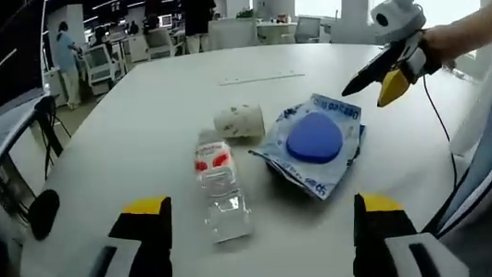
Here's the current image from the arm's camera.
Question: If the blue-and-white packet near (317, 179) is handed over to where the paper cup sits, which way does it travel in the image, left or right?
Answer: Left

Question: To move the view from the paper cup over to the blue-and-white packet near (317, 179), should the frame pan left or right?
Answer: Right

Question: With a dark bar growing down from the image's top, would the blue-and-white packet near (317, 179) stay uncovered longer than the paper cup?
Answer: Yes

